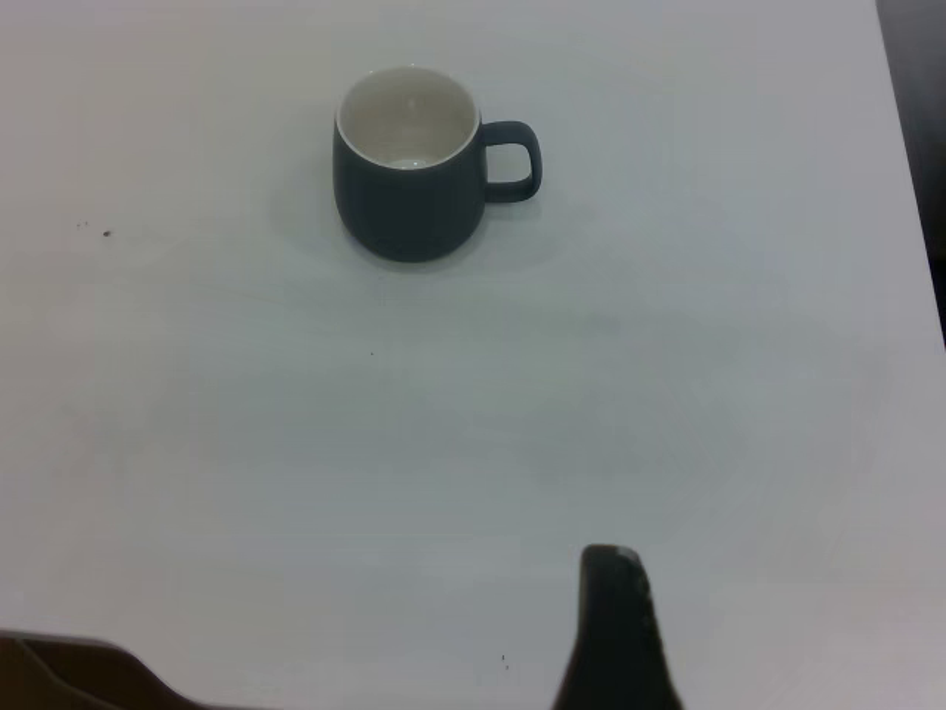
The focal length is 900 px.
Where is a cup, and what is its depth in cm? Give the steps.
Location: (411, 136)
Opposite edges: (369, 76), (473, 229)
Size in the image = √((473 - 369)² + (229 - 76)²) = 185 px
True size ≈ 10.8 cm
Distance from the camera = focal length · true size / size in the image = 900 · 10.8 / 185 = 52.5 cm
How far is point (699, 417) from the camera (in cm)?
50.8
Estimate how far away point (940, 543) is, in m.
0.473
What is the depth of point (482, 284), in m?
0.551
